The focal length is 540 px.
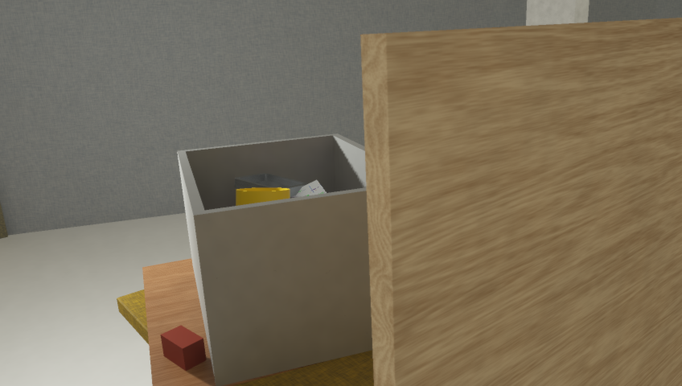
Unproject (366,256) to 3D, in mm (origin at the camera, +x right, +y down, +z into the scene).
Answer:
(32, 80, 683)

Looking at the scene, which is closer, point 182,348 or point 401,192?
point 401,192

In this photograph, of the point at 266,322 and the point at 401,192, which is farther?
the point at 266,322

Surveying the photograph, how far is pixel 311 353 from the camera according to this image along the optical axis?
692 millimetres

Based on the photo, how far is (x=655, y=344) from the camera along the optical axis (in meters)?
0.61

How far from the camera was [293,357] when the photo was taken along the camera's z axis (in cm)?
68.5

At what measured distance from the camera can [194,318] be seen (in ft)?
2.71

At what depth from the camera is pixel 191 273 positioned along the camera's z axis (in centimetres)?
98.9

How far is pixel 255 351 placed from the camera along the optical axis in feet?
2.18

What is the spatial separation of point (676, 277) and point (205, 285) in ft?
1.75

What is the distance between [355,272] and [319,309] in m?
0.06

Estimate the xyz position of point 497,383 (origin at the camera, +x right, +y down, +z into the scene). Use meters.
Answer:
(0.118, 0.144, 0.411)

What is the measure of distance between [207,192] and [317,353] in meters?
0.42

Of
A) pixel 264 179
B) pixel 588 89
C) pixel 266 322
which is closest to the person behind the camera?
pixel 588 89

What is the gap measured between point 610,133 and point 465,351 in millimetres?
222

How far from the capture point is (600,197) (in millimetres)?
459

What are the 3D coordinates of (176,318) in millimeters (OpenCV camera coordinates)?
(-252, 191, 832)

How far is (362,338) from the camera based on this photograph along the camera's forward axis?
711 millimetres

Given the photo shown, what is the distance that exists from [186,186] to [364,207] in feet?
0.80

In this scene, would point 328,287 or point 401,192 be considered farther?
point 328,287

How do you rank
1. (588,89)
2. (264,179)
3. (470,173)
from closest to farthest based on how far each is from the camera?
(470,173) < (588,89) < (264,179)

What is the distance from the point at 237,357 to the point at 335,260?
166 millimetres

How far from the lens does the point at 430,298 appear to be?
0.34 metres
